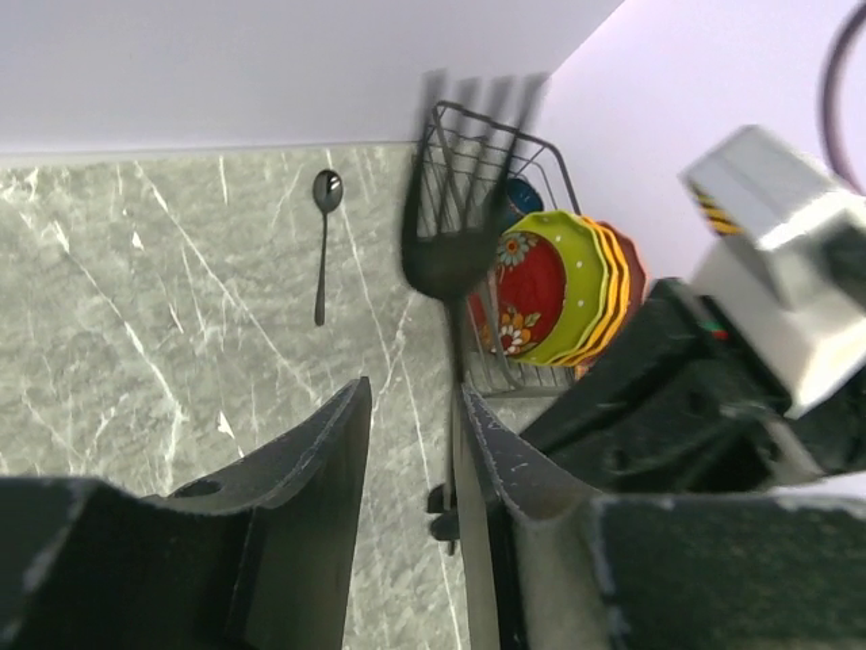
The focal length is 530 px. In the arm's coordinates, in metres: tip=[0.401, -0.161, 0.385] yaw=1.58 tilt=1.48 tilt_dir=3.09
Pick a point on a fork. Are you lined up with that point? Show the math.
Fork: pixel (447, 263)
Going straight down, the gripper lands at: (162, 562)
Error right in the image: about -0.008 m (as if seen from straight overhead; perspective puts the point's pixel right of the landing spot)
Error up in the image: about 0.023 m
Image right, in the arm's axes = (cos(yaw), sin(yaw)) = (cos(1.58), sin(1.58)) = (-0.009, 1.000)
Image up, in the arm's axes = (-sin(yaw), cos(yaw)) = (-1.000, -0.009)
Move = error right * image right + error up * image up = -0.008 * (-0.009, 1.000) + 0.023 * (-1.000, -0.009) = (-0.023, -0.008) m
Goal = tip + move = (0.401, -0.161) + (-0.023, -0.008) = (0.378, -0.169) m
Distance to move = sqrt((-0.023)^2 + (-0.008)^2) = 0.024 m
Lined up (within 0.02 m)? 0.024 >= 0.02, so no
